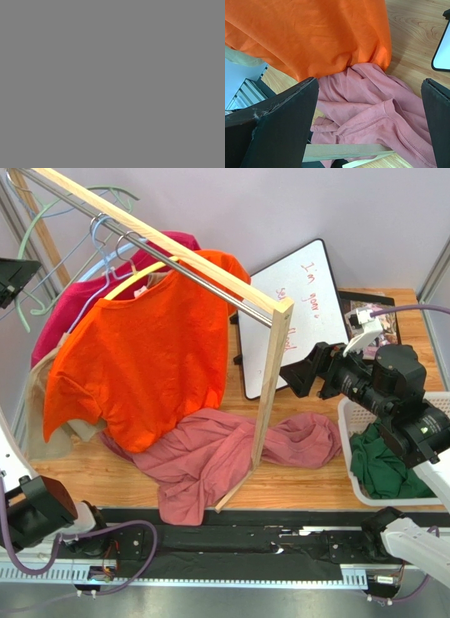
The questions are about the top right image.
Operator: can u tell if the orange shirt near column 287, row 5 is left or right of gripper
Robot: left
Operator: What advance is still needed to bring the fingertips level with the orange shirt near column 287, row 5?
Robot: 7.6in
